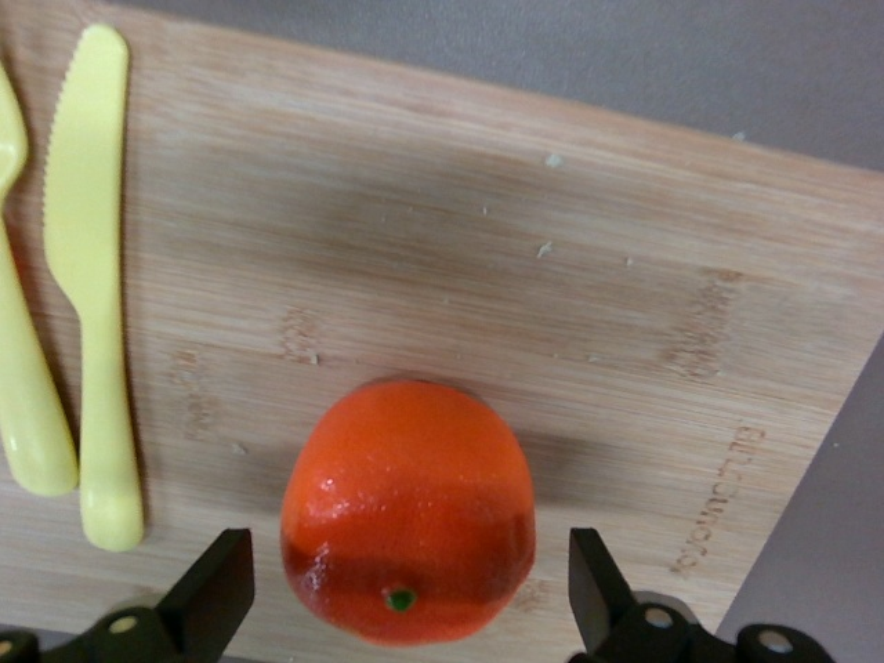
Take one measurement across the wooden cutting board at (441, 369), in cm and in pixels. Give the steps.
Real size ≈ 26.0 cm
Opposite edges: (34, 311), (828, 425)
Size in pixels = sqrt((828 - 34)^2 + (425 - 311)^2) = 802 px
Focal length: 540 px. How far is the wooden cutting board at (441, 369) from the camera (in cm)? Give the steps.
Depth = focal length * real size / size in pixels = 540 * 26.0 / 802 = 17.5 cm
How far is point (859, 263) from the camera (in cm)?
15.6
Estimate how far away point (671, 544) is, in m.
0.20
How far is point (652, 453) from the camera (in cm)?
18.4
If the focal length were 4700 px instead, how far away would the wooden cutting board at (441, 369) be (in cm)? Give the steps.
Depth = focal length * real size / size in pixels = 4700 * 26.0 / 802 = 152.4 cm
